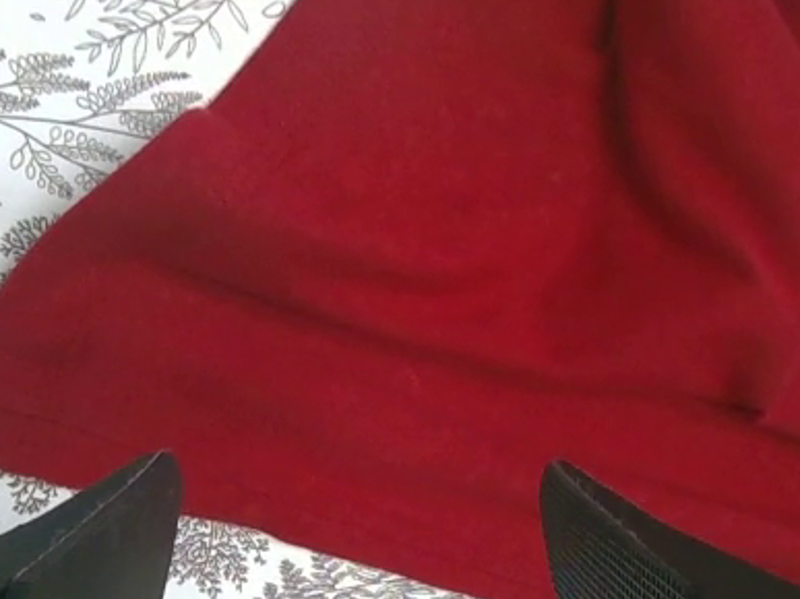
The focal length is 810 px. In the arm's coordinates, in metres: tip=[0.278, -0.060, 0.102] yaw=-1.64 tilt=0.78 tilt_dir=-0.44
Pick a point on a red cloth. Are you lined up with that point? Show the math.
Red cloth: at (639, 184)
Going straight down, the gripper lands at: (254, 397)
Error right in the picture ≈ 0.114 m
Error up in the picture ≈ 0.060 m
Picture right, in the arm's axes = (cos(yaw), sin(yaw)) = (cos(-1.64), sin(-1.64)) = (-0.069, -0.998)
Picture up, in the arm's axes = (-sin(yaw), cos(yaw)) = (0.998, -0.069)
Move = error right · picture right + error up · picture up = 0.114 · (-0.069, -0.998) + 0.060 · (0.998, -0.069) = (0.052, -0.118) m
Target = tip + move = (0.278, -0.060) + (0.052, -0.118) = (0.330, -0.178) m
Distance to move = √(0.052² + (-0.118)²) = 0.129 m
Lined up (within 0.02 m)? 0.129 ≥ 0.02, so no
